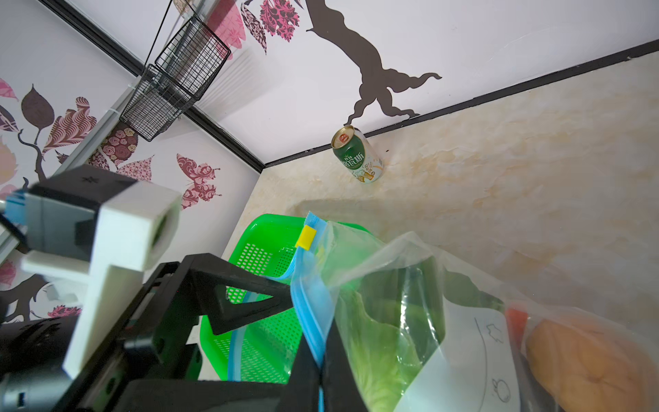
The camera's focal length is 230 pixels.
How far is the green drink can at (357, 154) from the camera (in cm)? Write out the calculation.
Real size ≈ 12.2 cm
Edges: (337, 131), (378, 178)
Size in pixels = √((378 − 337)² + (178 − 131)²) = 62 px
Depth = focal length × real size / size in pixels = 230 × 12.2 / 62 = 45.3 cm
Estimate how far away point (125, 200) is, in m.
0.095
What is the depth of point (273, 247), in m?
0.577
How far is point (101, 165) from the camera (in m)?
0.634
